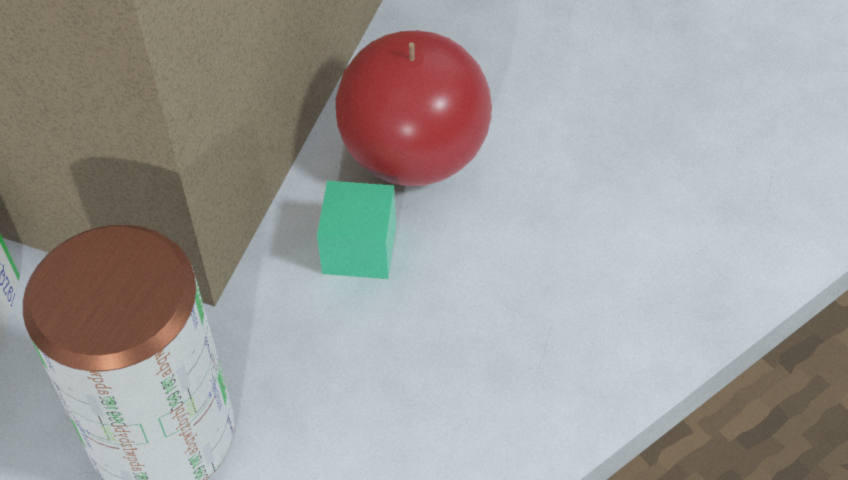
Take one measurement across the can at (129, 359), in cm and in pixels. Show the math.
True size ≈ 6.3 cm
Edge pixels: (52, 381), (211, 336)
Apparent size = √((211 - 52)² + (381 - 336)²) = 165 px
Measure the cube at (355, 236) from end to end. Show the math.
True size ≈ 4.5 cm
Edge pixels: (352, 276), (360, 183)
Apparent size = √((360 - 352)² + (276 - 183)²) = 93 px
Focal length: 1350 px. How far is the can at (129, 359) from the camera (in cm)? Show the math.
Depth = focal length · true size / apparent size = 1350 · 6.3 / 165 = 51.5 cm
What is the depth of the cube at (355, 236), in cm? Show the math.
Depth = focal length · true size / apparent size = 1350 · 4.5 / 93 = 65.3 cm
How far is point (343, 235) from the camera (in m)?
0.63
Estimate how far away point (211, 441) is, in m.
0.58
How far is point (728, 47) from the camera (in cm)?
74.3
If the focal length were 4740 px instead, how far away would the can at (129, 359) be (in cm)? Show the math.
Depth = focal length · true size / apparent size = 4740 · 6.3 / 165 = 181.0 cm
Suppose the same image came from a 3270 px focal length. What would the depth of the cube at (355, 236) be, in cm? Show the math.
Depth = focal length · true size / apparent size = 3270 · 4.5 / 93 = 158.2 cm
